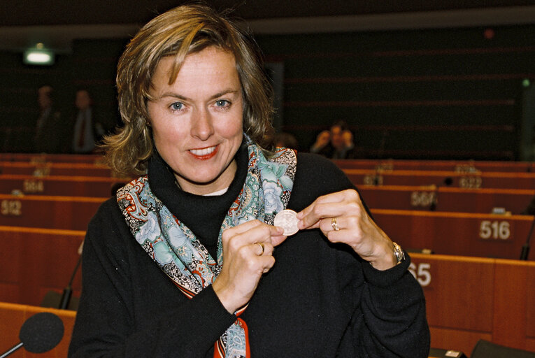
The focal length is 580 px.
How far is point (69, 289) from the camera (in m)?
2.35
